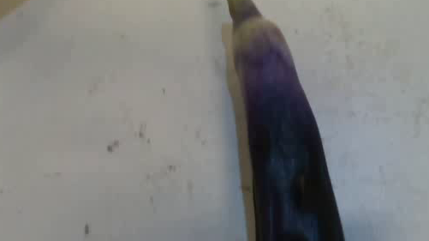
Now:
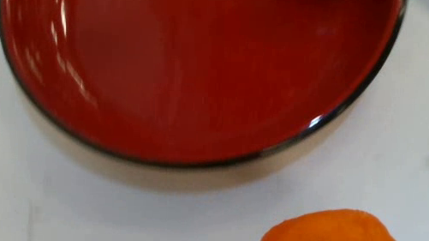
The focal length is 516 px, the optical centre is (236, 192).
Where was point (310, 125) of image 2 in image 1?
out of view
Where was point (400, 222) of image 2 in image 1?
[158, 37]
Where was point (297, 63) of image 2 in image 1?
out of view
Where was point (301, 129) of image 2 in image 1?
out of view
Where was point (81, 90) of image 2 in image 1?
out of view
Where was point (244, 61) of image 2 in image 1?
out of view
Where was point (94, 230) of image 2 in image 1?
out of view
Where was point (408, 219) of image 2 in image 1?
[166, 33]
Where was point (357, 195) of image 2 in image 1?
[109, 18]
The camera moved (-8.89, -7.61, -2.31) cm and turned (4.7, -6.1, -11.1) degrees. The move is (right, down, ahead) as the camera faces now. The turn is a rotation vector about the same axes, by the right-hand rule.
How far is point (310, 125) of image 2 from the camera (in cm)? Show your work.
Same point in image 1: out of view, so can't triangulate
Depth by eye ≈ 27.0 cm
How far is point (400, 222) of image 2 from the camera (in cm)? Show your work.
Same point in image 1: (158, 37)
Lens distortion: small
Corrected for the turn = (158, 37) rotated by (-4.7, 6.1, 11.1) degrees = (241, 76)
Parallax in x = 241 - 400 = -159 px
Pixels from centre = 241 - 236 = 5 px
Depth = (focal length · move right - pixels from centre · move ahead) / parallax = (516 · (-8.89) - 5 · (-2.31)) / (-159) = (-4587.24 - (-11.55)) / (-159) = -4575.69 / (-159) = 28.8 cm
